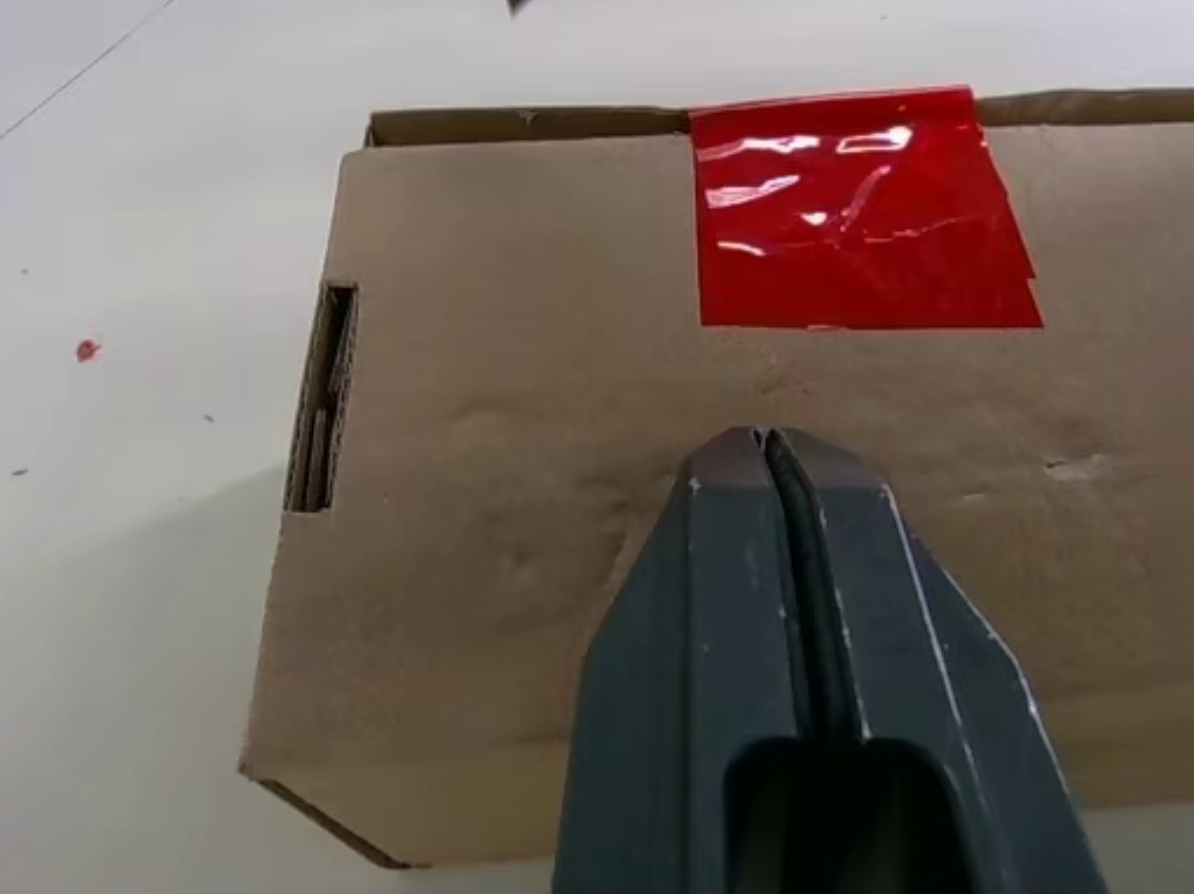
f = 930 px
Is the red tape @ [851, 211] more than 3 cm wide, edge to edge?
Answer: Yes.
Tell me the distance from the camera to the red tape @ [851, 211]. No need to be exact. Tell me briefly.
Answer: 13 cm, roughly.
